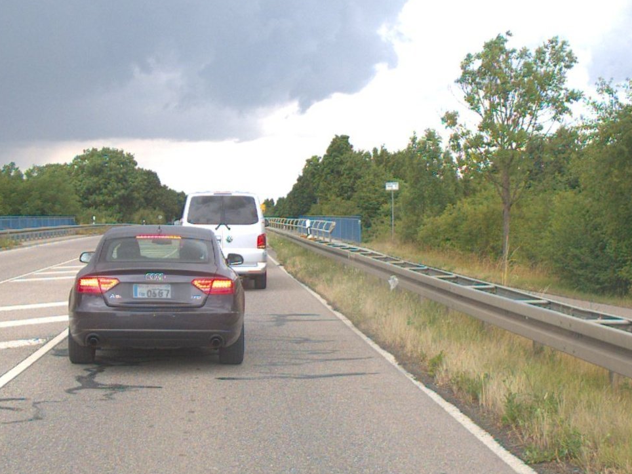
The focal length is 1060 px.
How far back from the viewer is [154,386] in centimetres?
958

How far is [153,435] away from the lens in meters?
7.38

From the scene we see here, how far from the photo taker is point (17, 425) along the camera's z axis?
304 inches

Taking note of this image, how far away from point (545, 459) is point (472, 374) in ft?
8.12

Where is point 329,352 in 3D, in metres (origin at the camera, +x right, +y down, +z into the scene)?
(0.15, 1.24, 11.98)

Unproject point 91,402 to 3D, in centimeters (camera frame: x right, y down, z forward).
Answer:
(-186, 131, 870)

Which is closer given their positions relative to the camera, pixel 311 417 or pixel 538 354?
pixel 311 417

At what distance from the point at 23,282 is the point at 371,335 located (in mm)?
12181

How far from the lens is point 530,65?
28.7 m

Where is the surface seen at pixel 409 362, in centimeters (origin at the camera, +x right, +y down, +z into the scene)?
(98, 125, 1127)

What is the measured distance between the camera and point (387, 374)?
10.5 metres

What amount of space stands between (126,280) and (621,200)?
1350 centimetres

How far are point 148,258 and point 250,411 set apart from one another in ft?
7.98

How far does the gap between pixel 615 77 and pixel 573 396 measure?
12.1 meters

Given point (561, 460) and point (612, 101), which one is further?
point (612, 101)

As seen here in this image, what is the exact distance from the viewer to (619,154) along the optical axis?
19.7m

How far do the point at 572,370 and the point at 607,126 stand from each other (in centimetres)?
1042

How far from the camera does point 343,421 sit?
8048mm

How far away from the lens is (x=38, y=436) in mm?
7328

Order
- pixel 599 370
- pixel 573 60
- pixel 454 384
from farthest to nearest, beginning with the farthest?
pixel 573 60, pixel 454 384, pixel 599 370

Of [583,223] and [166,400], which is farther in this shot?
[583,223]

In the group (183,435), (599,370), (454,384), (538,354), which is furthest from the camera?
(538,354)

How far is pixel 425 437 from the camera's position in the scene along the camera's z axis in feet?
24.5
